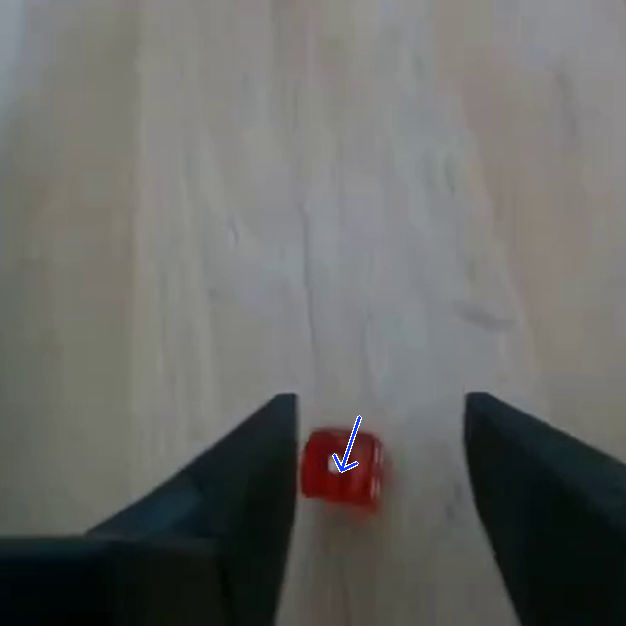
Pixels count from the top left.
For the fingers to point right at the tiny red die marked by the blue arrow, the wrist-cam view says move down.
